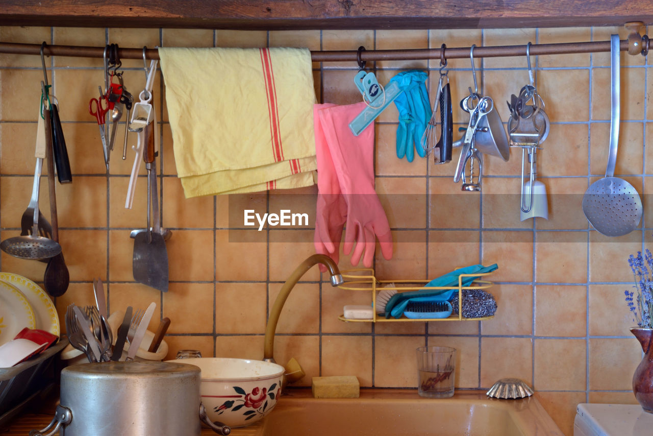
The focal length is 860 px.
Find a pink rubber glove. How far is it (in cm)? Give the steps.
Pixel: (357, 183)
Opposite edges: (340, 106), (370, 265)
Span in the image = sqrt((370 - 340)^2 + (265 - 106)^2) = 162 px
True span ≈ 30.0 cm
Depth = focal length * true span / span in the image = 860 * 30.0 / 162 = 159.3 cm
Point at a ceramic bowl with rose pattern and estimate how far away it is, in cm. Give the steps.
Pixel: (237, 387)
Opposite edges: (171, 360), (278, 396)
Span in the image = sqrt((278 - 171)^2 + (396 - 360)^2) = 113 px
True span ≈ 18.6 cm
Depth = focal length * true span / span in the image = 860 * 18.6 / 113 = 141.6 cm
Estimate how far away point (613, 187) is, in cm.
161.6
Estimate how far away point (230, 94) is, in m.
1.575
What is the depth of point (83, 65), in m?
1.635
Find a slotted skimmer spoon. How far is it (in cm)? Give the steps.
Pixel: (610, 189)
Opposite edges: (612, 235), (613, 34)
Span in the image = sqrt((613 - 612)^2 + (235 - 34)^2) = 201 px
True span ≈ 37.3 cm
Depth = focal length * true span / span in the image = 860 * 37.3 / 201 = 159.6 cm
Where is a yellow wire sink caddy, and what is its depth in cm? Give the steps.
Pixel: (377, 285)
Opposite edges: (338, 286), (490, 286)
Span in the image = 490 - 338 = 152 px
True span ≈ 28.7 cm
Depth = focal length * true span / span in the image = 860 * 28.7 / 152 = 162.4 cm
